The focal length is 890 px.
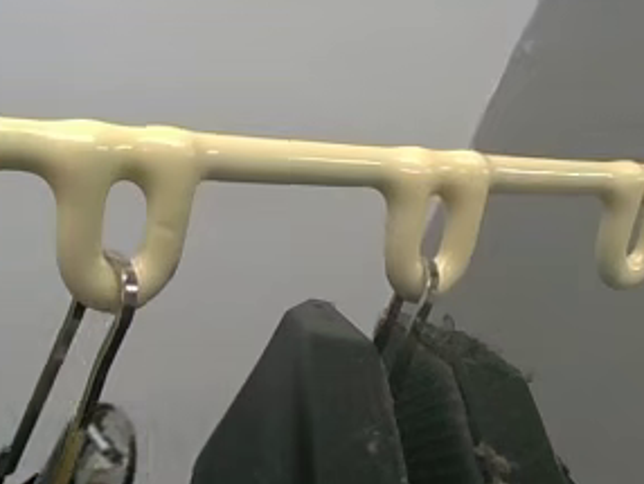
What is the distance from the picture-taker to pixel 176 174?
0.10 metres

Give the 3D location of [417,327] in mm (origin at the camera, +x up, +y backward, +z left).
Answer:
(-9, -91, -10)

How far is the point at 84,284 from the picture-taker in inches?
4.08

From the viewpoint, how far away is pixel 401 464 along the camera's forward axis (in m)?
0.07

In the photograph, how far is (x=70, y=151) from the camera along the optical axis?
9.6 cm

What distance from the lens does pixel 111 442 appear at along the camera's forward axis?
0.329 ft

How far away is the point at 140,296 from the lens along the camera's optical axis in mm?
106

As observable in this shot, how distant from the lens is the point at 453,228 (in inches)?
4.46

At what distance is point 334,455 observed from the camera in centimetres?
6.8

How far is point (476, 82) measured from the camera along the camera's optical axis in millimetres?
962

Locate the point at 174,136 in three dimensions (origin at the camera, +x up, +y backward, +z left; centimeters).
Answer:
(1.2, -10.1, 1.7)
